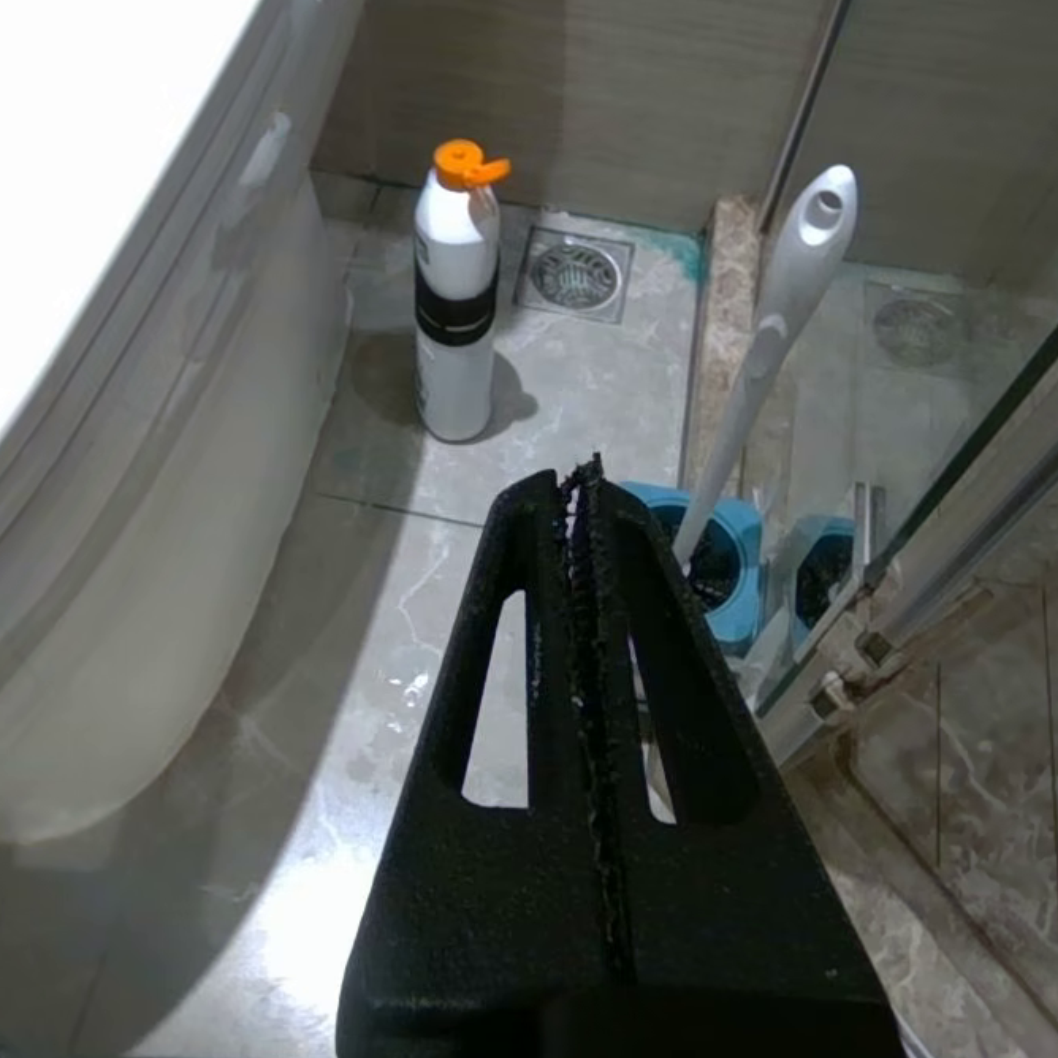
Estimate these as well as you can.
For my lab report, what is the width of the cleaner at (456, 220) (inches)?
roughly 2.2 in
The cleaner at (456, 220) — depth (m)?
roughly 0.647 m
